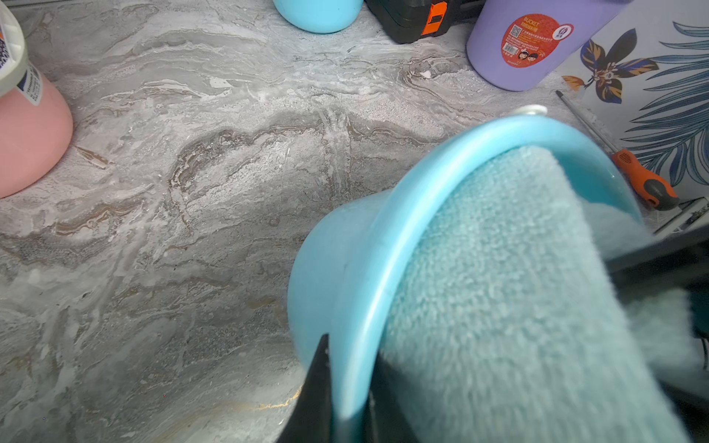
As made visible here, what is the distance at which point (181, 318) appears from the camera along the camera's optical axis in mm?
248

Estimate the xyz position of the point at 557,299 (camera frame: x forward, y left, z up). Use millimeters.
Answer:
(60, -50, -20)

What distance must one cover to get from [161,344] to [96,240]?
0.127m

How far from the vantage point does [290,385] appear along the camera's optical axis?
239 mm

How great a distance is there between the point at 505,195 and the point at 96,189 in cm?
38.7

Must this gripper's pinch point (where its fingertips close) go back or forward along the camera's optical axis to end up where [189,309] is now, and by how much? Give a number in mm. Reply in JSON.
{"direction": "forward", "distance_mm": 156}

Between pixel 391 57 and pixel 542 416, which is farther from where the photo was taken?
pixel 391 57

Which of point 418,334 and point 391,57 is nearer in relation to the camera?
point 418,334

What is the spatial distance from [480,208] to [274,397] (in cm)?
25.6

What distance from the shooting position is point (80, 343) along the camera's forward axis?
237 mm

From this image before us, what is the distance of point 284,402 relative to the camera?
0.766 feet

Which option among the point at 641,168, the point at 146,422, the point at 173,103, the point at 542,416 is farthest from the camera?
the point at 641,168

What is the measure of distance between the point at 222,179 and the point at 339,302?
0.279 metres

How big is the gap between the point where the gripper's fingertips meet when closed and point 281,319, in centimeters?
18.5

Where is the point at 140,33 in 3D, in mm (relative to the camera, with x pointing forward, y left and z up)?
(337, 285, 225)

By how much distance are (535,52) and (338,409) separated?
0.491m

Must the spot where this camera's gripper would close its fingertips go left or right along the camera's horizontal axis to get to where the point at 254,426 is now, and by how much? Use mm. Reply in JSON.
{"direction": "left", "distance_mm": 86}

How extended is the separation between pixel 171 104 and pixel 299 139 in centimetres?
16.2

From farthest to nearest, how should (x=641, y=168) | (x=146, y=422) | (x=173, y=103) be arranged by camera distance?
(x=641, y=168), (x=173, y=103), (x=146, y=422)

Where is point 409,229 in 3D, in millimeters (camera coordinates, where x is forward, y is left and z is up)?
(65, -15, -5)

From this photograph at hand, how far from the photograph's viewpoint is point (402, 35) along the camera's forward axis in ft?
1.325

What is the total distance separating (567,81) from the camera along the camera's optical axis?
482 millimetres

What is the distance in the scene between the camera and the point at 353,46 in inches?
15.27

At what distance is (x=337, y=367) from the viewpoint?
6.5 centimetres

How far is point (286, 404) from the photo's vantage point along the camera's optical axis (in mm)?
233

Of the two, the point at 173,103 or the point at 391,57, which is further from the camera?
the point at 391,57

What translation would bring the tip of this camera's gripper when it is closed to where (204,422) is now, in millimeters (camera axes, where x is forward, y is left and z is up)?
(128, 131, -128)
